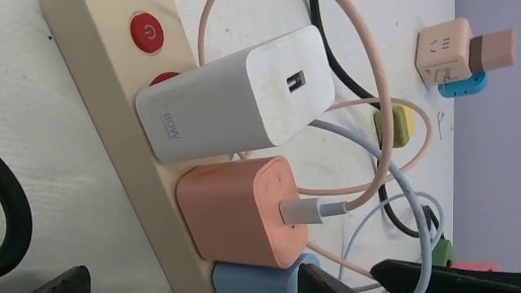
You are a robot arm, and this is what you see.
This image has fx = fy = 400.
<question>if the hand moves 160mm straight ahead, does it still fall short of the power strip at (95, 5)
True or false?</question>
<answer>False</answer>
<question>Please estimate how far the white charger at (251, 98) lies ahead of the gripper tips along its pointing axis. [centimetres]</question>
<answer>2.3</answer>
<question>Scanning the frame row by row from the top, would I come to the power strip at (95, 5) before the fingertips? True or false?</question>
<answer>True</answer>
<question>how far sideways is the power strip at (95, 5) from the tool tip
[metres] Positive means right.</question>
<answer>-0.035</answer>
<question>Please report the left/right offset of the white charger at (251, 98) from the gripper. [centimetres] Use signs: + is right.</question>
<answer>1.9</answer>
